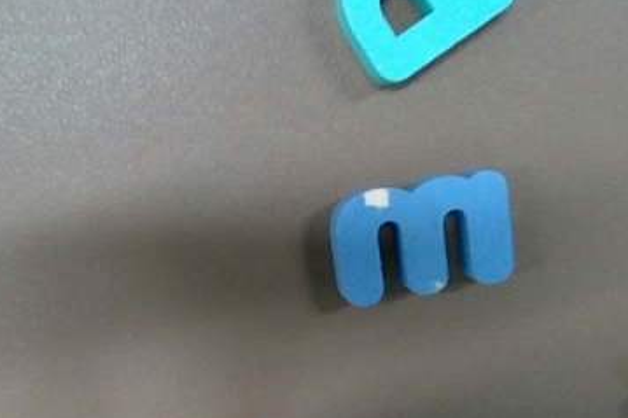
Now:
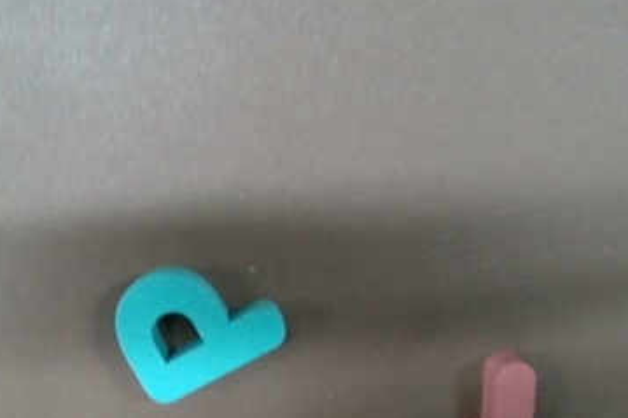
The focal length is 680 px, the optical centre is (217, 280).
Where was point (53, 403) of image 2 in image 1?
[275, 109]
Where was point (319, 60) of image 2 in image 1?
out of view
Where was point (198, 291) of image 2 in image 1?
out of view
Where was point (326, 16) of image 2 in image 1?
out of view
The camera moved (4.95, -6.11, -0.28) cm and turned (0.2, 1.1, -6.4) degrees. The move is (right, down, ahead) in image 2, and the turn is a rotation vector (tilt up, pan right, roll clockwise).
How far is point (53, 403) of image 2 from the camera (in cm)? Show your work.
Match in image 1: (275, 109)
Lens distortion: small
With the camera's turn undone = (275, 109) rotated by (-0.2, -1.1, 6.4) degrees = (280, 119)
Parallax in y = 119 − 403 = -284 px
Pixels from centre = 119 − 280 = -161 px
Depth = (focal length × move down − pixels from centre × move ahead) ÷ parallax = (680 × (-6.11) − (-161) × (-0.28)) ÷ (-284) = (-4154.8 − 45.08) ÷ (-284) = -4199.88 ÷ (-284) = 14.8 cm
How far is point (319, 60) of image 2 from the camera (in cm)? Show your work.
Match in image 1: out of view, so can't triangulate
Depth by eye ≈ 13.5 cm
